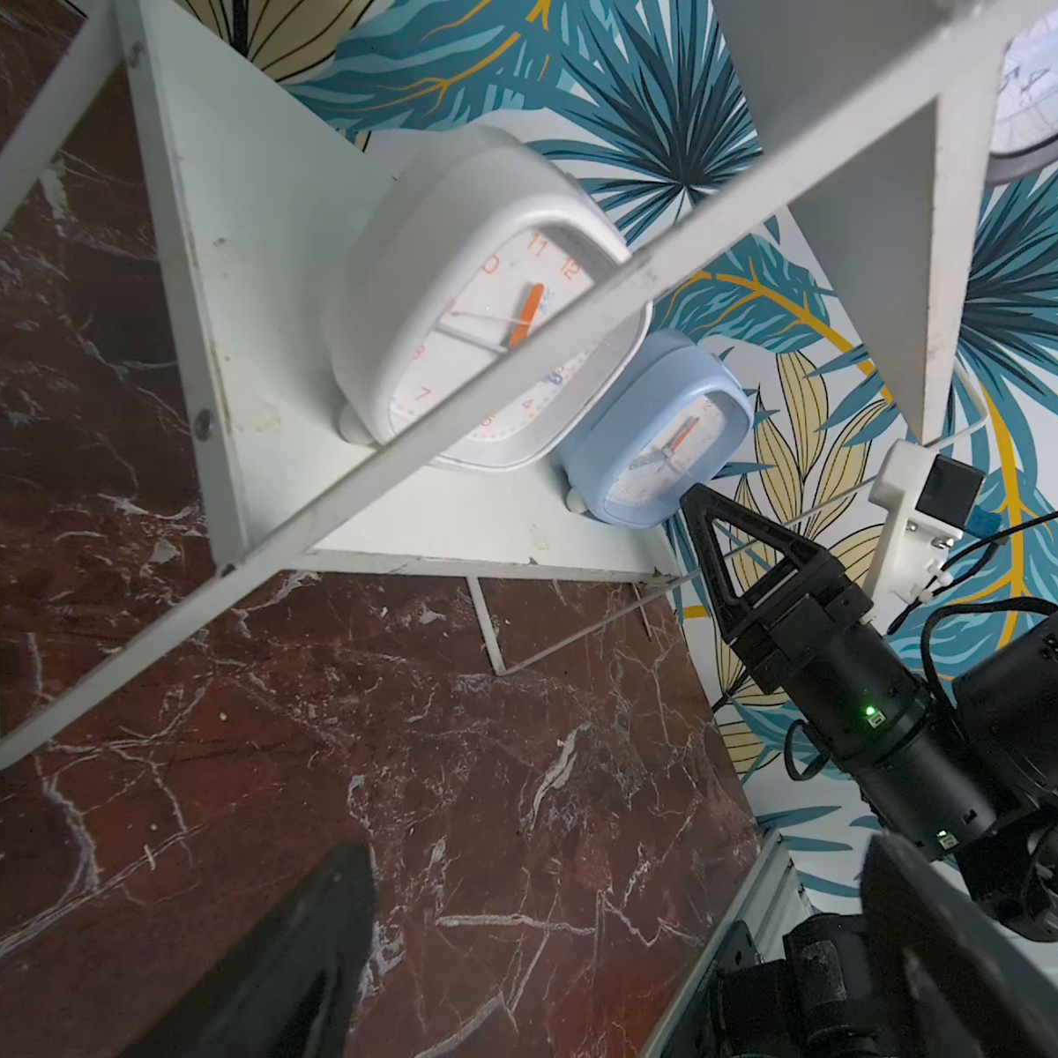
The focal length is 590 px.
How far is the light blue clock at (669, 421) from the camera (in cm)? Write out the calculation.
Real size: about 9.3 cm
Opposite edges: (593, 516), (719, 360)
Apparent size = sqrt((719 - 593)^2 + (516 - 360)^2) = 201 px
Distance = focal length * real size / apparent size = 590 * 9.3 / 201 = 27.3 cm
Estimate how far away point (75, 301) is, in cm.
30.2
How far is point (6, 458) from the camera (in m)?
0.248
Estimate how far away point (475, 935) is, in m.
0.338
